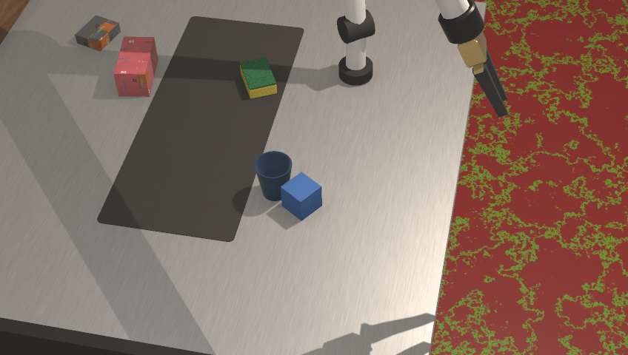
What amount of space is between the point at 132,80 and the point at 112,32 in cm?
22.5

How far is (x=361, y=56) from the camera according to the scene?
86.53 inches

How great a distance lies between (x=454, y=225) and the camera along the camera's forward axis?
109.40 inches

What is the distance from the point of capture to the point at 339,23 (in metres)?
2.16

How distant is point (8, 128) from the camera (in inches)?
85.63

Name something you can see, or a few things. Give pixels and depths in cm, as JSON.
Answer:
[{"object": "box", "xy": [98, 32], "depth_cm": 234.9}]

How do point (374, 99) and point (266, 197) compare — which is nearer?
point (266, 197)

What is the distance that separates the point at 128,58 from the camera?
7.281 feet

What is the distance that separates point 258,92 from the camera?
2.21 metres

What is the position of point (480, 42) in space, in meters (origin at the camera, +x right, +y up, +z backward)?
(0.264, 0.214, -1.567)

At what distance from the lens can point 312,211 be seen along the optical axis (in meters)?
1.98

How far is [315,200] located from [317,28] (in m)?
0.58

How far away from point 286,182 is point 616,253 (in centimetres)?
116.0

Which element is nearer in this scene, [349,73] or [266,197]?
[266,197]

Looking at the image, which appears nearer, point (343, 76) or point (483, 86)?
point (483, 86)

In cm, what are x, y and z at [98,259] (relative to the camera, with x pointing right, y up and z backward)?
(-41.9, -16.0, -191.7)

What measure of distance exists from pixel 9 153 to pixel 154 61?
0.39 meters

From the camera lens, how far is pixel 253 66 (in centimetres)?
224.1
